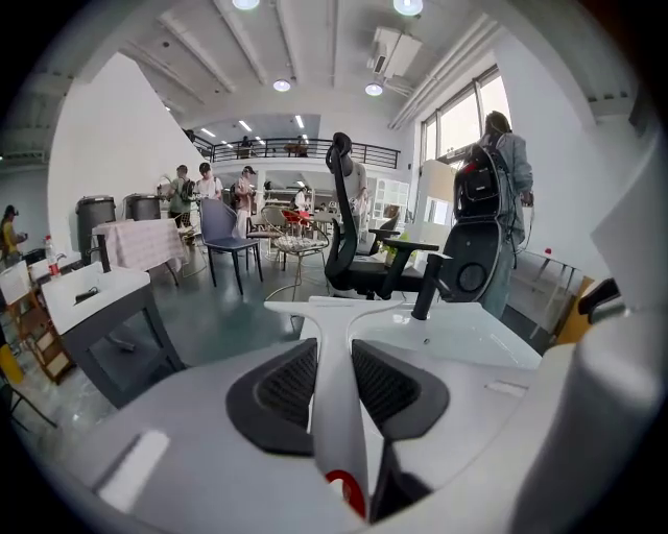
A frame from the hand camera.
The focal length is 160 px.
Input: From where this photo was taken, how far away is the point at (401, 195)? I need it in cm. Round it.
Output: 414 centimeters.
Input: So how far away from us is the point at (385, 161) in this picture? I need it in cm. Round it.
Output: Approximately 528 centimeters.
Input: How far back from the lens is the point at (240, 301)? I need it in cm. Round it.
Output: 117 centimeters or so.
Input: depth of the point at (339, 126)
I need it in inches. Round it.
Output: About 192 inches from the camera.
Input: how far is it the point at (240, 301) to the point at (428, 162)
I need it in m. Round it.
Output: Close to 3.36 meters.
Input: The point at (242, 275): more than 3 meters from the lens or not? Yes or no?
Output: No
